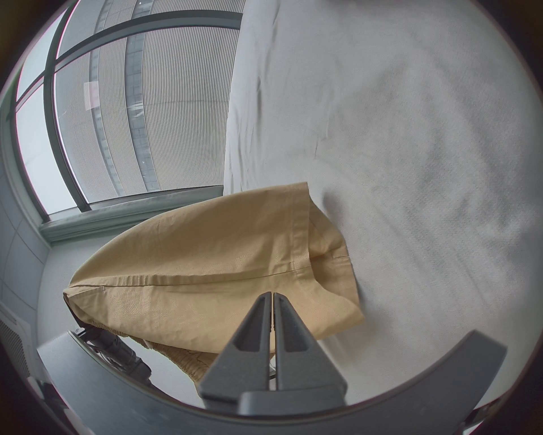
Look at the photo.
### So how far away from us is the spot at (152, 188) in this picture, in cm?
119.5

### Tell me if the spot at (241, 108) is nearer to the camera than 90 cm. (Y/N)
Y

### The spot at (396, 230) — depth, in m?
0.117

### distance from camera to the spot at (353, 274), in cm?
17.0

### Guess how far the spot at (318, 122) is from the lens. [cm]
18.5

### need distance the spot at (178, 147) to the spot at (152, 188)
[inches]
20.3

